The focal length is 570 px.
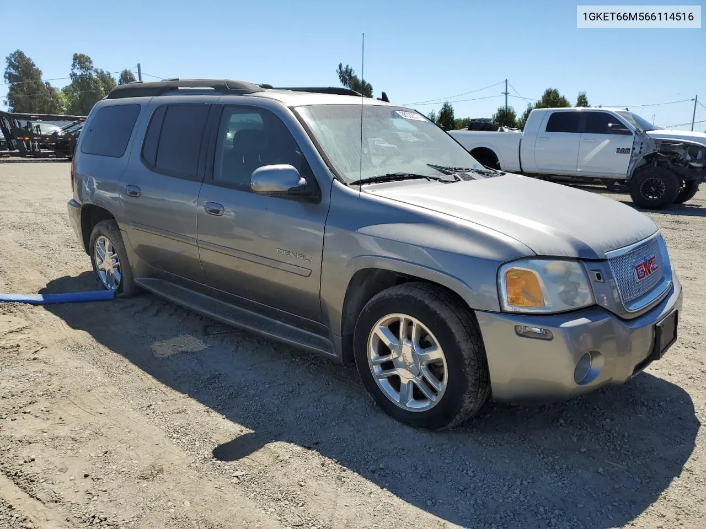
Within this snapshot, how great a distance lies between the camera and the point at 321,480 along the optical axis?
9.12ft

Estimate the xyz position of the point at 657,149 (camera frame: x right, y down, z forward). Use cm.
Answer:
(617, -234, 1160)

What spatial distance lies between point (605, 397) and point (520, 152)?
420 inches

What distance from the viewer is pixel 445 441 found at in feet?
10.1

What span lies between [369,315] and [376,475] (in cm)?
86

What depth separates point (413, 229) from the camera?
121 inches

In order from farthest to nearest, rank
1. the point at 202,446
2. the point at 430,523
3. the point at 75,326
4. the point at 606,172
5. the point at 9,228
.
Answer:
the point at 606,172 > the point at 9,228 > the point at 75,326 > the point at 202,446 > the point at 430,523

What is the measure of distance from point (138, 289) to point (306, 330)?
7.67 ft

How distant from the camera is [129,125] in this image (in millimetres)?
5047

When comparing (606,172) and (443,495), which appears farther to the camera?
(606,172)

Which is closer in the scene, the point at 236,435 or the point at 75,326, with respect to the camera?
the point at 236,435

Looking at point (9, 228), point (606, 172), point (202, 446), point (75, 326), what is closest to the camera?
point (202, 446)

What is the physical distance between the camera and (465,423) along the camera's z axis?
3271mm

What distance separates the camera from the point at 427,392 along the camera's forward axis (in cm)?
312

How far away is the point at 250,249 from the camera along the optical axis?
3.84 metres

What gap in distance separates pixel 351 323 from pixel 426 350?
56cm

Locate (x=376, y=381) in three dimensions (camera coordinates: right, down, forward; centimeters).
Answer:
(14, 68, 331)

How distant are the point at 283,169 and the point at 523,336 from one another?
1.66m

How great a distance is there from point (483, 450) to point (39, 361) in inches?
122

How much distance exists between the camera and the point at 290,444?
3.08m

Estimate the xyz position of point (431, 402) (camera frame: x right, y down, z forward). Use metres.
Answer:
(0.42, 0.75, 3.10)

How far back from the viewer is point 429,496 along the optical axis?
2.67 metres

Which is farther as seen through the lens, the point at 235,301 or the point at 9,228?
the point at 9,228
